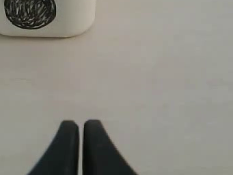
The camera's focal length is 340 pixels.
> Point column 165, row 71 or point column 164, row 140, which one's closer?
point column 164, row 140
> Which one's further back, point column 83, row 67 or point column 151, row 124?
point column 83, row 67
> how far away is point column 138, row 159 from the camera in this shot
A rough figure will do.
around 13 inches
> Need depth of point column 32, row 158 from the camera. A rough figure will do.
around 12 inches
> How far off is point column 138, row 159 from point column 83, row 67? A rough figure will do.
around 6 inches
